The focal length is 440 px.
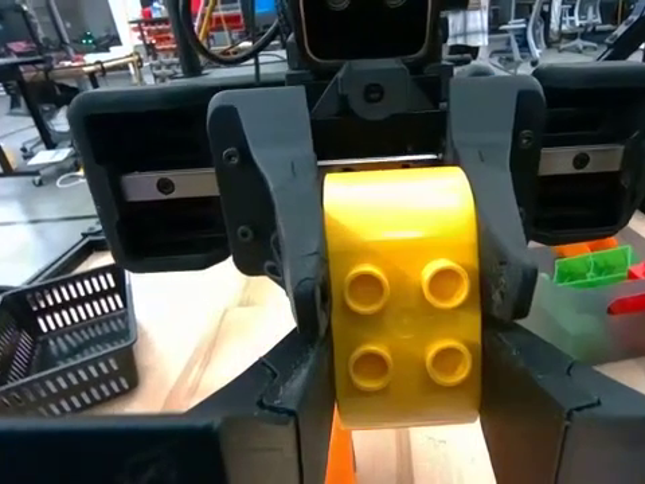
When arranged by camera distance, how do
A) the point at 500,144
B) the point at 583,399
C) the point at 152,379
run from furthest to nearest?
the point at 152,379, the point at 500,144, the point at 583,399

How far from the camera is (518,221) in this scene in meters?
0.086

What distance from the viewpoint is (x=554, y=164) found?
141mm

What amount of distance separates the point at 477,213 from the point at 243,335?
0.353 m

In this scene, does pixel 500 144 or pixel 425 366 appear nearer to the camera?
pixel 425 366

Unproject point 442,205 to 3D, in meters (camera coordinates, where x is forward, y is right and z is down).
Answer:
(0.088, 0.025, -0.008)

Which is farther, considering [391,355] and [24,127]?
[24,127]

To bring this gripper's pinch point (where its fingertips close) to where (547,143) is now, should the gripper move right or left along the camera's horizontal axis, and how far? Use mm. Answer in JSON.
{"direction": "right", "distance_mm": 56}

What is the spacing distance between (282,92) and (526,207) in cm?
8.2

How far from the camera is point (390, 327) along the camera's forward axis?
0.293 ft

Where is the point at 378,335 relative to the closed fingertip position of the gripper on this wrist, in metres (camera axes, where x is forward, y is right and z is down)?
(-0.018, -0.009, -0.001)

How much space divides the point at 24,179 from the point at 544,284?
4777 mm

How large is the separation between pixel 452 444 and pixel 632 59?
17.95 inches

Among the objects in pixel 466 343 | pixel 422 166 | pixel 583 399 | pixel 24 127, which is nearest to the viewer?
pixel 583 399

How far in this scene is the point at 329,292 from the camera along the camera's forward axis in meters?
0.088

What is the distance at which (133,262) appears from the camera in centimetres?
15.5

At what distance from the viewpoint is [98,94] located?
0.135 metres

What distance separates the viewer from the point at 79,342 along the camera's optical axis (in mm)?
438

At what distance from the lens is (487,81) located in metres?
0.122

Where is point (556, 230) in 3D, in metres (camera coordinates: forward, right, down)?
(0.149, 0.084, -0.004)

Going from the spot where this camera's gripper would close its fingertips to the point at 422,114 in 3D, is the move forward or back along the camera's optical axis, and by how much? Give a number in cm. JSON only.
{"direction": "forward", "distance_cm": 3.5}

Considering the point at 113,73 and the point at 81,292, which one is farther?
the point at 113,73

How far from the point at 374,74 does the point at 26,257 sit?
316.2cm

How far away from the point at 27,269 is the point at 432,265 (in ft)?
9.966

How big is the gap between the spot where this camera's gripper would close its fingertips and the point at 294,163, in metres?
0.049

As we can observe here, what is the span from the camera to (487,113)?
118 millimetres

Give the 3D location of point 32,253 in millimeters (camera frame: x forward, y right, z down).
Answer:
(2802, -1748, 70)
